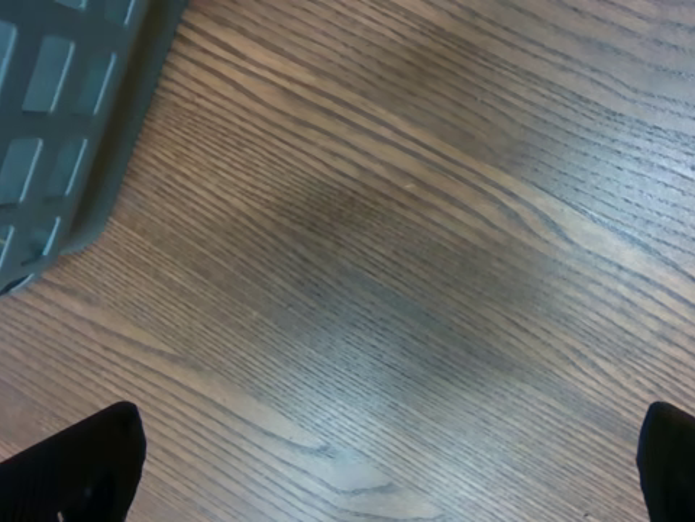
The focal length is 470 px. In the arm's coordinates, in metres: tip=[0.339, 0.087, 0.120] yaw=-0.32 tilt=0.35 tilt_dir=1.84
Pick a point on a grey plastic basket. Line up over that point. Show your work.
Grey plastic basket: at (39, 67)
Where the gripper would land: (437, 290)
Offset right in the picture: about -0.134 m
Offset up in the picture: about 0.088 m
Picture right, in the arm's axes = (cos(yaw), sin(yaw)) = (cos(-0.32), sin(-0.32)) = (0.949, -0.315)
Picture up, in the arm's axes = (-sin(yaw), cos(yaw)) = (0.315, 0.949)
Move = offset right * picture right + offset up * picture up = -0.134 * (0.949, -0.315) + 0.088 * (0.315, 0.949) = (-0.099, 0.126) m
Goal = tip + move = (0.339, 0.087) + (-0.099, 0.126) = (0.240, 0.213) m
Distance to move = sqrt((-0.099)^2 + 0.126^2) = 0.160 m
Lined up before moving (within 0.02 m)? 0.160 >= 0.02, so no
